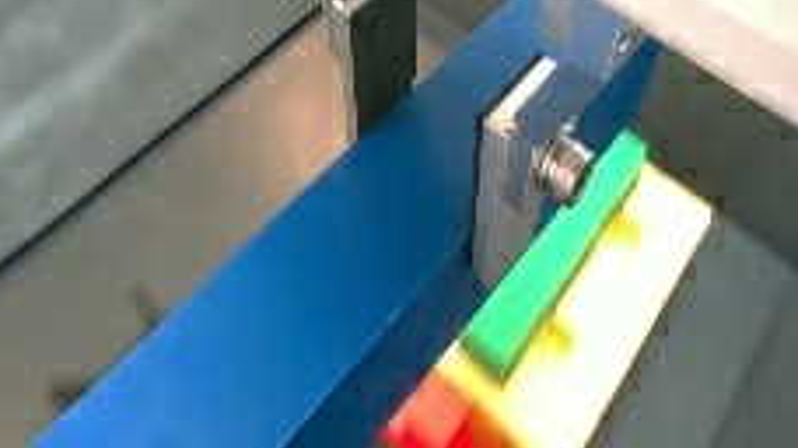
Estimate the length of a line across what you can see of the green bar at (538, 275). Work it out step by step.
Actual size: about 20.4 cm
Endpoints: (480, 363), (633, 133)
Apparent size = sqrt((633 - 480)^2 + (363 - 133)^2) = 276 px
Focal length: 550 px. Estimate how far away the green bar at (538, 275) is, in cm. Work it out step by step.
Depth = focal length * actual size / apparent size = 550 * 20.4 / 276 = 40.7 cm
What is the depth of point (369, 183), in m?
0.14
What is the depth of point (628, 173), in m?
0.43
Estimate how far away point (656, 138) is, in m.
0.52
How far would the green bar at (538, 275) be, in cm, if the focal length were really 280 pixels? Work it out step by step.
Depth = focal length * actual size / apparent size = 280 * 20.4 / 276 = 20.7 cm
